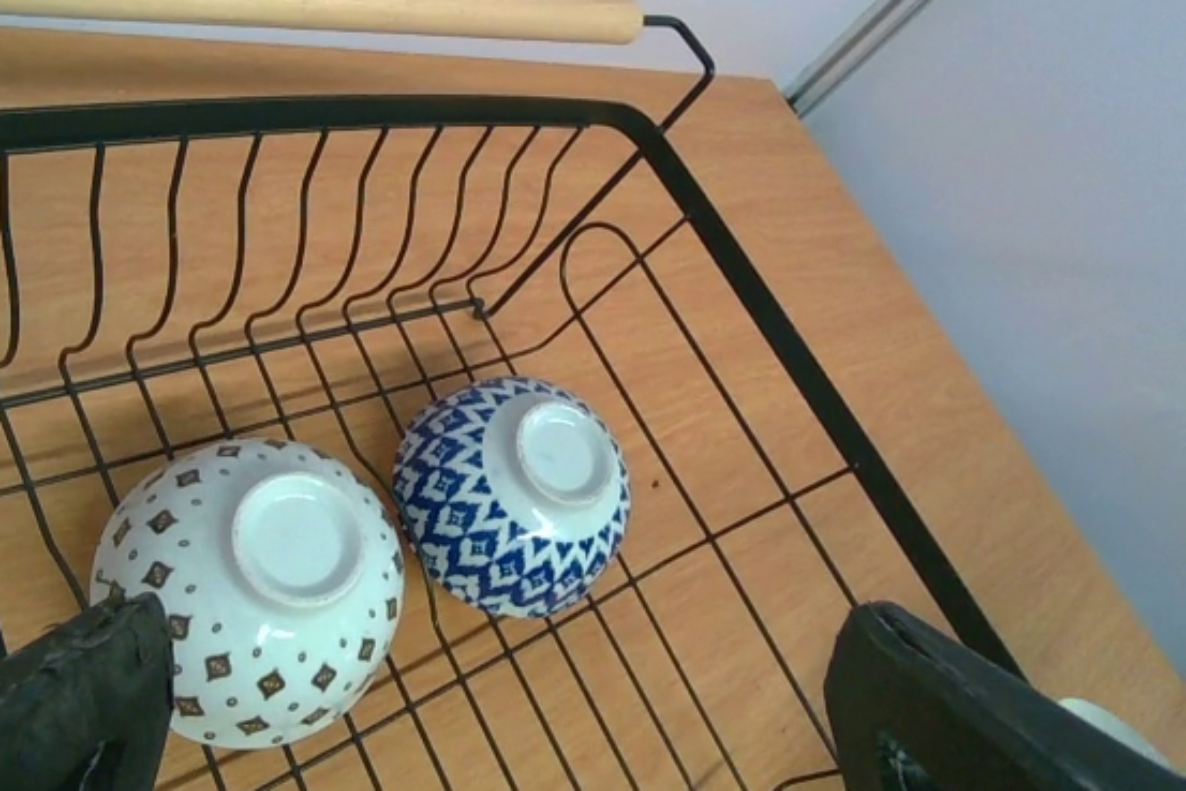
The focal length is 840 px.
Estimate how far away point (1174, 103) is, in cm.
65.9
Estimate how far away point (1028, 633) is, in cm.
59.7
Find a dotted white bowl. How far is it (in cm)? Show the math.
Pixel: (264, 547)
Edges: (178, 458), (338, 715)
Apparent size = sqrt((338 - 178)^2 + (715 - 458)^2) = 303 px
Physical size: about 10.9 cm
Depth = focal length * physical size / apparent size = 840 * 10.9 / 303 = 30.2 cm
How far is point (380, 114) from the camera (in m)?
0.307
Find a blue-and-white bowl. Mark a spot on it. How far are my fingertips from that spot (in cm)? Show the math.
Where the fingertips would meet: pixel (498, 646), depth: about 9.5 cm
Blue-and-white bowl: pixel (511, 474), depth: about 35.4 cm
Ahead = object depth - fingertip depth = 35.4 - 9.5 = 25.9 cm
Right of the fingertips: about 0.7 cm
Down from the fingertips: about 1.9 cm
Straight-line distance = sqrt(ahead^2 + right^2 + down^2) = sqrt(25.9^2 + 0.7^2 + 1.9^2) = 26.0 cm
